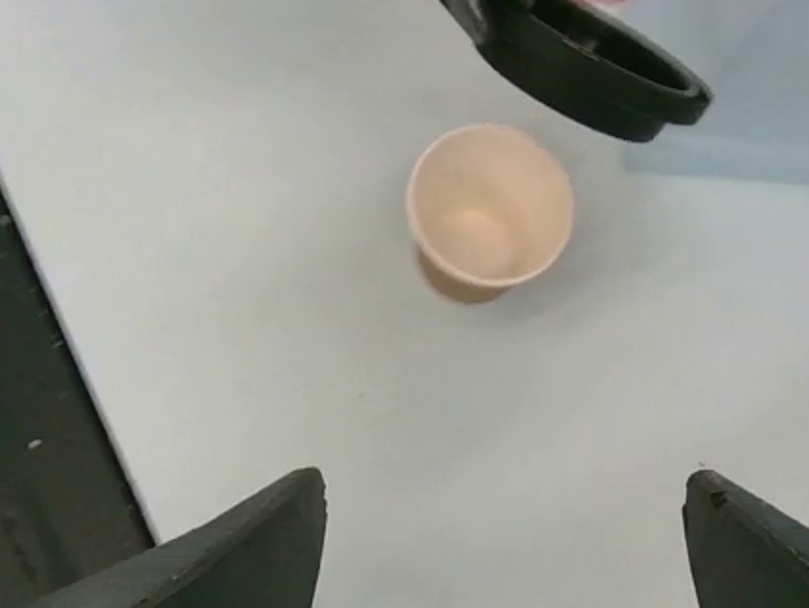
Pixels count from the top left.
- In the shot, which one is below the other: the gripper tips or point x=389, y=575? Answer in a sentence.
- In the shot, point x=389, y=575 is below the gripper tips.
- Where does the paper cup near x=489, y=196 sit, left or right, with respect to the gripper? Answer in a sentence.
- The paper cup near x=489, y=196 is positioned to the gripper's left.
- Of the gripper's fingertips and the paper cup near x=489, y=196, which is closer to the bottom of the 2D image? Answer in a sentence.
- The gripper's fingertips are closer to the bottom edge than the paper cup near x=489, y=196.
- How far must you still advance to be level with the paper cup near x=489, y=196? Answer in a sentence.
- The axial distance from the jaws to the paper cup near x=489, y=196 is 31 centimetres.
